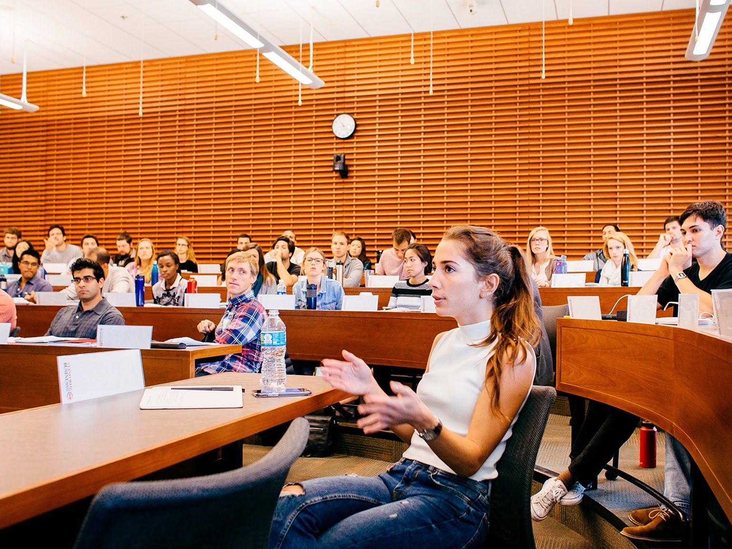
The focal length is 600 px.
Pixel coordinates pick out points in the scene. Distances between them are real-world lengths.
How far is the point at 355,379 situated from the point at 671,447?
5.81 feet

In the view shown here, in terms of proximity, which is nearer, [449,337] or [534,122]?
[449,337]

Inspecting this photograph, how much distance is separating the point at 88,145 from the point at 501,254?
9405 millimetres

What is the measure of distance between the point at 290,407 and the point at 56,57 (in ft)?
31.2

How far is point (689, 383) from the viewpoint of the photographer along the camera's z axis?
5.32ft

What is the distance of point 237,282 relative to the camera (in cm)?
346

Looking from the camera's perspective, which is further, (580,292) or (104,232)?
(104,232)

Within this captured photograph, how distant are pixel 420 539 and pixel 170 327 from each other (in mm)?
3882

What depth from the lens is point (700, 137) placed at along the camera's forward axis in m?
6.75

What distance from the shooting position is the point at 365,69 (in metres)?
8.18

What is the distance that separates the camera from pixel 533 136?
740cm

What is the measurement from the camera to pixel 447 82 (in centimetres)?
780

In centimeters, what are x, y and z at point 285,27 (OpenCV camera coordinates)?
(-104, -321, 790)

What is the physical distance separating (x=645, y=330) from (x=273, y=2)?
6.43 metres

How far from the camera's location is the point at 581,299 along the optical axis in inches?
114

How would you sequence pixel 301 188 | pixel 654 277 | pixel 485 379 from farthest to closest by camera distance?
1. pixel 301 188
2. pixel 654 277
3. pixel 485 379

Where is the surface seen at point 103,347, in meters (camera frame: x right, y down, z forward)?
(-1.13, 0.31, 2.67)

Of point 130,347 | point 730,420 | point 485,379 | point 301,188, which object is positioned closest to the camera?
point 730,420

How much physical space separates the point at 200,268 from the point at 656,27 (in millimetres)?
6134

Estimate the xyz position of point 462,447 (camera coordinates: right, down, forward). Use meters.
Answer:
(0.22, 0.39, 1.34)

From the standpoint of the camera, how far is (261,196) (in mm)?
8666

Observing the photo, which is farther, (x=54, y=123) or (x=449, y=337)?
(x=54, y=123)

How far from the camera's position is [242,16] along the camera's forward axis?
24.9ft
